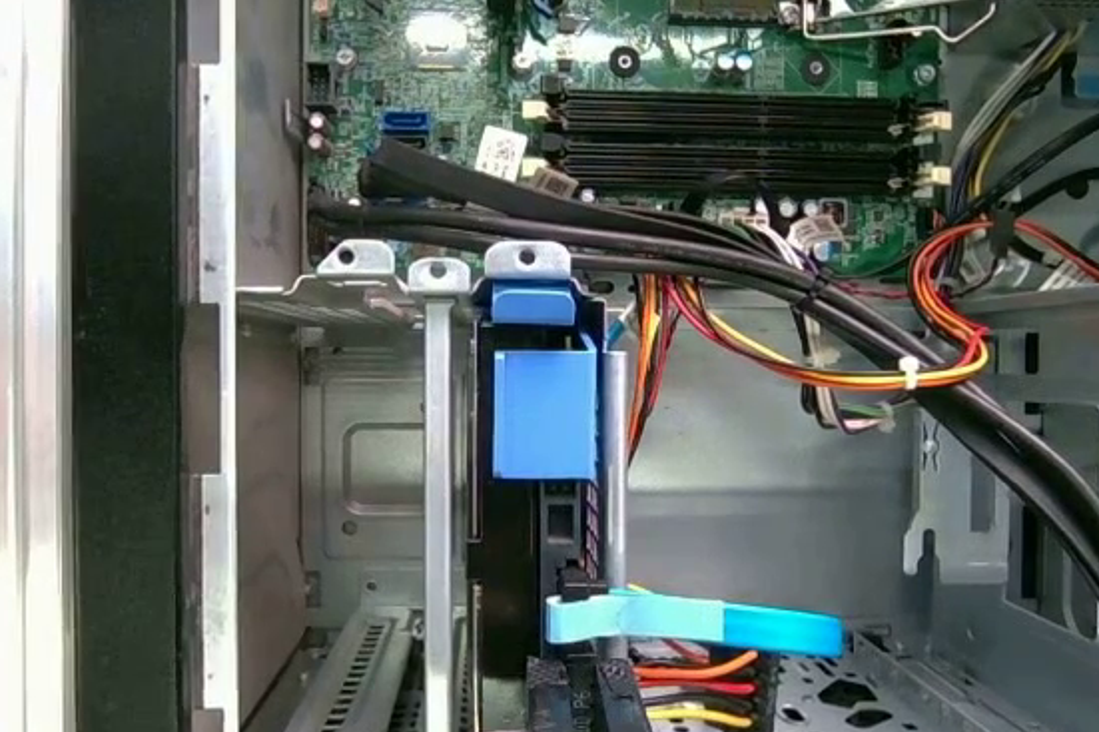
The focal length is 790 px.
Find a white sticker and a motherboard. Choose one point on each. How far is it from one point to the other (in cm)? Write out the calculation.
White sticker: at (501, 150), depth ≈ 23.2 cm
Motherboard: at (599, 46), depth ≈ 29.9 cm
Gap in the image plane ≈ 6.8 cm
Depth gap = 29.9 - 23.2 = 6.7 cm
Distance = √(gap in the image plane² + depth gap²) = √(6.8² + 6.7²) = 9.5 cm
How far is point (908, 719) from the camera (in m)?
0.26
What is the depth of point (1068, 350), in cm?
24.0
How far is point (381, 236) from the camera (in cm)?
24.9
